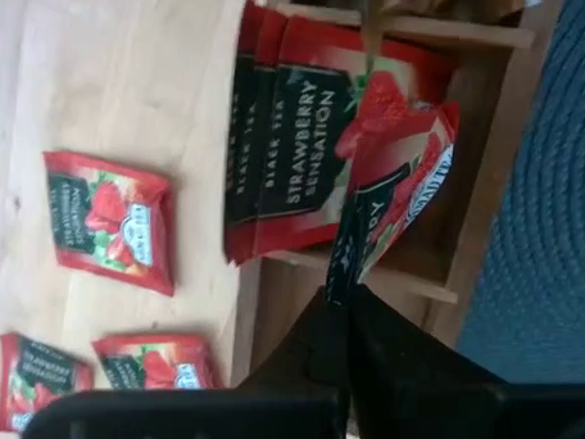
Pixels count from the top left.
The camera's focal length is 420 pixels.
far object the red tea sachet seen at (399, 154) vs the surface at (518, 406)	red tea sachet seen at (399, 154)
